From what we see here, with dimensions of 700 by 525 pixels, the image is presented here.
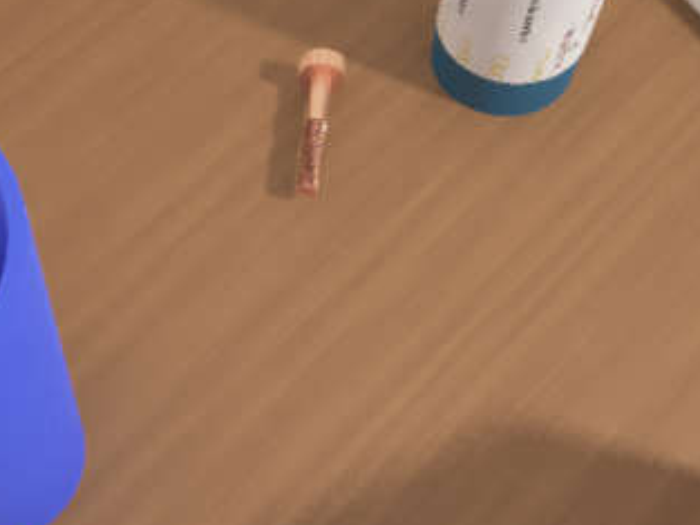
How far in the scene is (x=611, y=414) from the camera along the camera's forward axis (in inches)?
10.21

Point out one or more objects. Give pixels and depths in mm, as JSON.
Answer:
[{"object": "bolt", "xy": [320, 83], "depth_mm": 295}]

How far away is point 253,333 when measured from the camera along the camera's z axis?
26.5 cm

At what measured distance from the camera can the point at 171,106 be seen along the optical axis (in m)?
0.301

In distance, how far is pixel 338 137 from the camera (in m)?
0.299

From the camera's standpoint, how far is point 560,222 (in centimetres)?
28.8

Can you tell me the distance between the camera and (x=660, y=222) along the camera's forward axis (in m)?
0.289

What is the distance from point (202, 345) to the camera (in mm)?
262

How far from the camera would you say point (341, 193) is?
28.9cm
